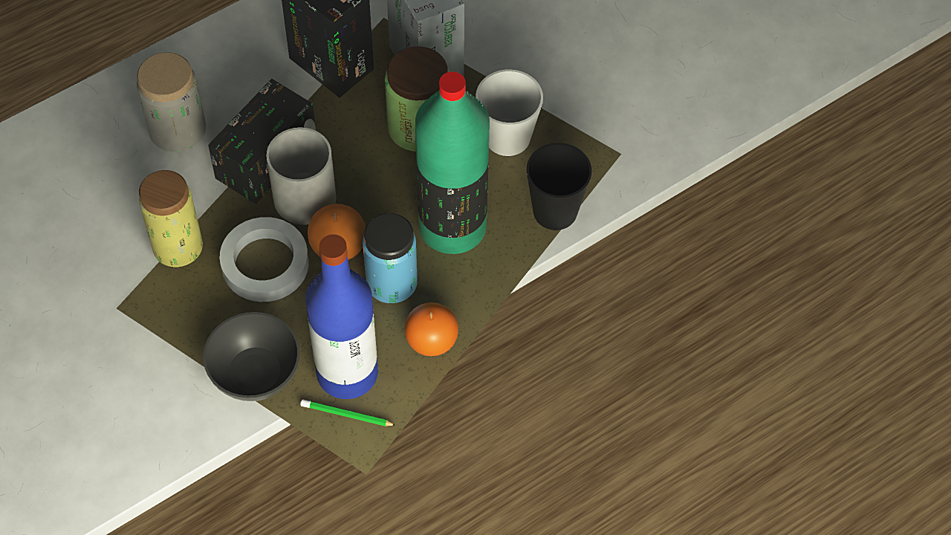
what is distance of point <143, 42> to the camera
3.63m.
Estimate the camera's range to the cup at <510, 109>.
2.38m.
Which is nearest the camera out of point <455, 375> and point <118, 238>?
Point <118, 238>.
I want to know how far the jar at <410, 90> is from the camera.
2.26m.
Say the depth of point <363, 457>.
2.15m.
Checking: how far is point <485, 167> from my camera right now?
2.16m.
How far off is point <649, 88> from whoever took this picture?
2.42m.
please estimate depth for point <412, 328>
2.18m.
